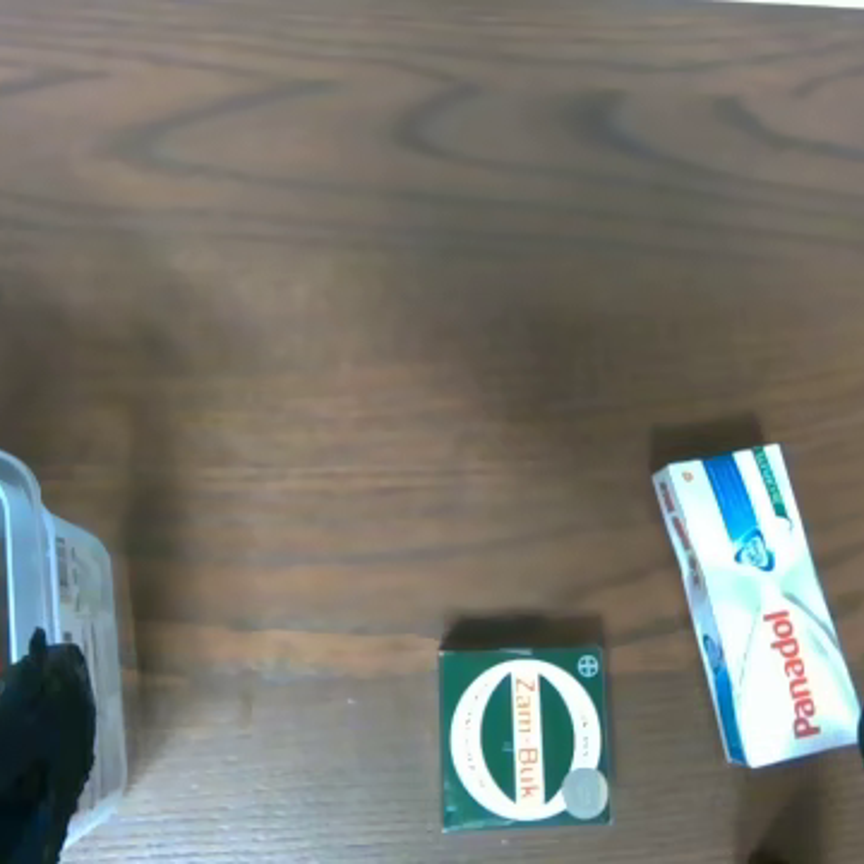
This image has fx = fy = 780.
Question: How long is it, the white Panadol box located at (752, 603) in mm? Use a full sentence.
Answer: A ruler laid along the white Panadol box located at (752, 603) would read about 117 millimetres.

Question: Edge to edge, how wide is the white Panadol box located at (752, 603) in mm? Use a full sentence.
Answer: In reality, the white Panadol box located at (752, 603) is 52 millimetres wide.

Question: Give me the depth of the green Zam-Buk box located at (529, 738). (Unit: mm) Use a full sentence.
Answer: From the viewpoint of this photo, the green Zam-Buk box located at (529, 738) is 286 millimetres away.

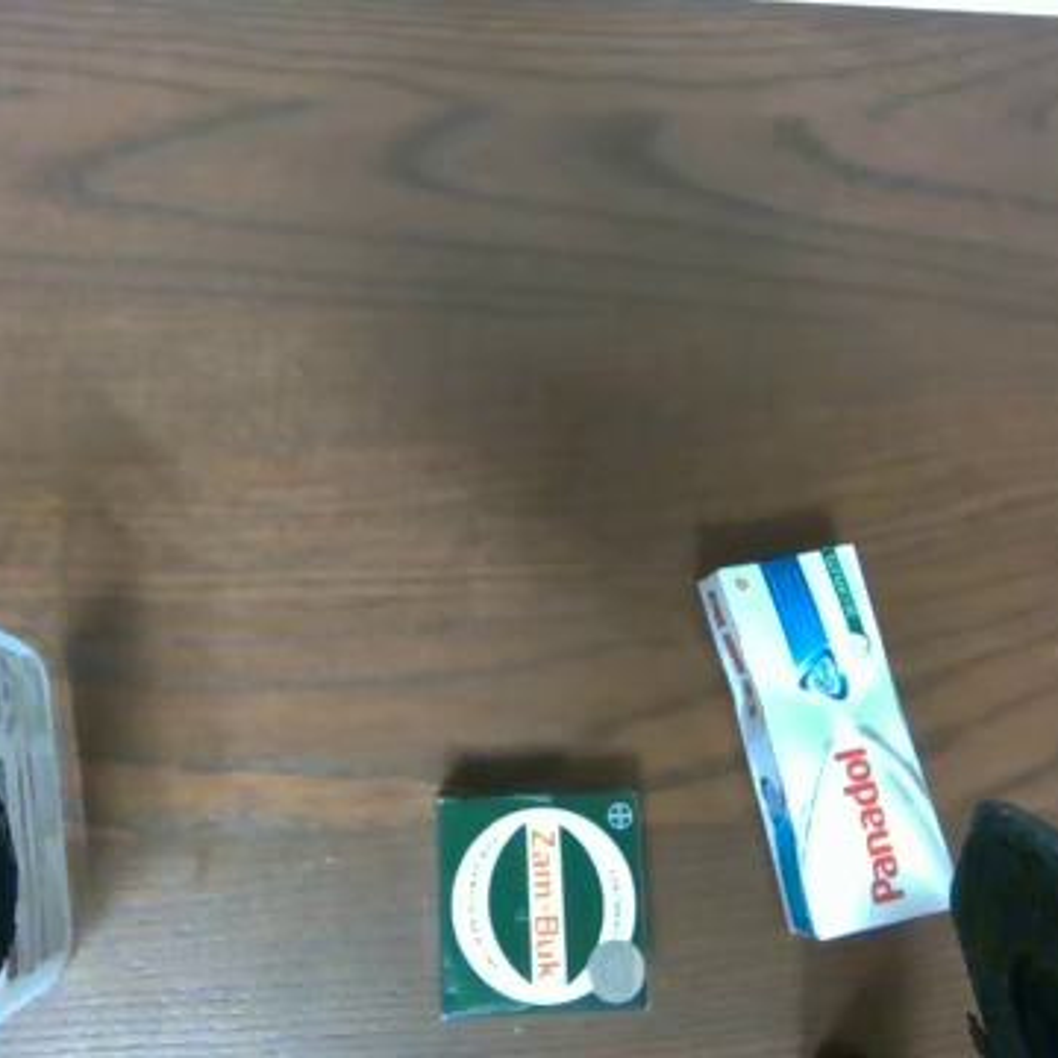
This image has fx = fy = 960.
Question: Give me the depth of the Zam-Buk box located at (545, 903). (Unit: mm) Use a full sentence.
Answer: From the viewpoint of this photo, the Zam-Buk box located at (545, 903) is 286 millimetres away.

